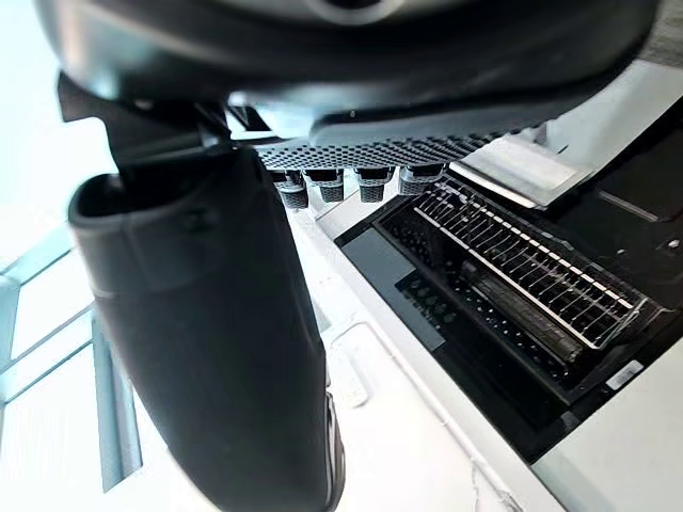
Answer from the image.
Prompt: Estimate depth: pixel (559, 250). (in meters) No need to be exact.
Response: Around 0.61m.

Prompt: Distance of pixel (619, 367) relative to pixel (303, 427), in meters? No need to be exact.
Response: Around 0.61m.

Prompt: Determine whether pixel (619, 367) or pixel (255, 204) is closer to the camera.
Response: Pixel (255, 204).

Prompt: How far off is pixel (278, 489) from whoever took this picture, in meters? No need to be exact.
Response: Around 0.07m.

